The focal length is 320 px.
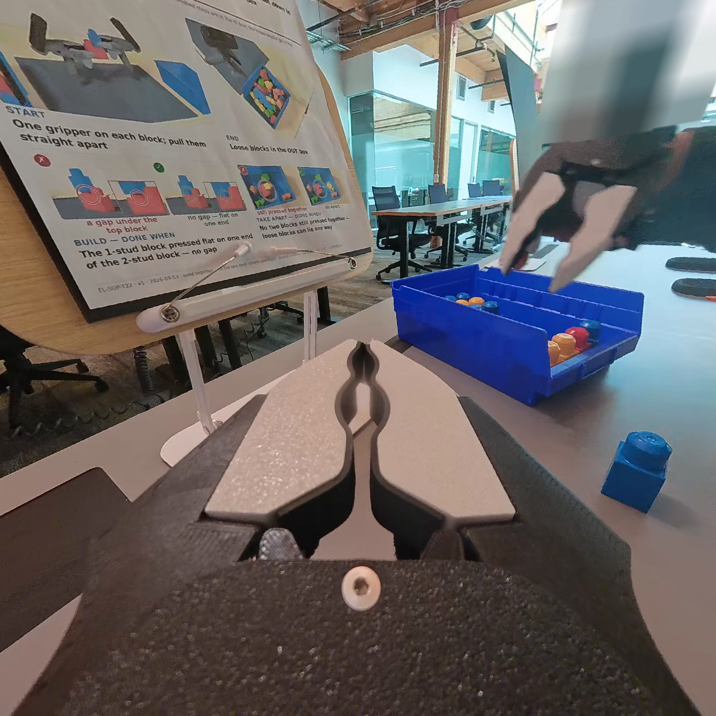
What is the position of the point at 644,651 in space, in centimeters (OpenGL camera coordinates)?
(4.2, -4.3, -4.4)

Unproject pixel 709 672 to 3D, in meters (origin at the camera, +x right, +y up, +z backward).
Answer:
(0.188, -0.168, -0.161)

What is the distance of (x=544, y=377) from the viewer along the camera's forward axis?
0.34 metres

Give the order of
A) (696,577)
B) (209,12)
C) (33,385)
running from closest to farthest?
(696,577) < (209,12) < (33,385)

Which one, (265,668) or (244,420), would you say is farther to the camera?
(244,420)

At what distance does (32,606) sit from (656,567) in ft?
1.38

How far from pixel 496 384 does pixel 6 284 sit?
442 mm

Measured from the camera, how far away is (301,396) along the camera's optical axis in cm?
9.4

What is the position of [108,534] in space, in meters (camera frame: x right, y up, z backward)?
(-0.201, -0.144, -0.261)

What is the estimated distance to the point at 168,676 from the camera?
0.04 metres

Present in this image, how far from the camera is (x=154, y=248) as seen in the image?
23.2 centimetres

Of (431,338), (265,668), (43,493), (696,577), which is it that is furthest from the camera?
(431,338)

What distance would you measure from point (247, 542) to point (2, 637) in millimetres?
285

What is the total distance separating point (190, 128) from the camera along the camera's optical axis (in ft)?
0.84

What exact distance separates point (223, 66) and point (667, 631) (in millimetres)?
507

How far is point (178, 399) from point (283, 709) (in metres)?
0.47

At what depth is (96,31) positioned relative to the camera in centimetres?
21.9

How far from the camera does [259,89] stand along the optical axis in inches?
11.86

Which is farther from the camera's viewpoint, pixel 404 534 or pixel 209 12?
pixel 209 12

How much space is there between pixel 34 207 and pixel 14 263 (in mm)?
35

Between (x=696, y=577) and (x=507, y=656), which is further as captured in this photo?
(x=696, y=577)

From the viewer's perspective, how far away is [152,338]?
0.765 feet

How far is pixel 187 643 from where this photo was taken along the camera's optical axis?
4.2 cm
